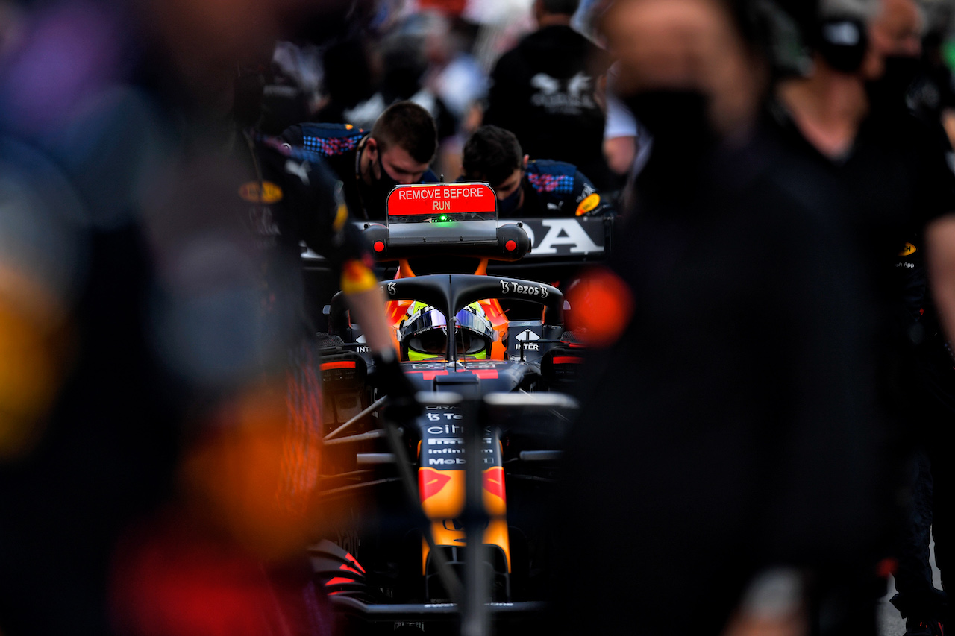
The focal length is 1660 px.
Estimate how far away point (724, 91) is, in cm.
226.6
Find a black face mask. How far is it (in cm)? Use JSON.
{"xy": [674, 118], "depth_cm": 228.0}
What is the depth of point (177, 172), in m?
2.137
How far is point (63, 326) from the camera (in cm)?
208.0
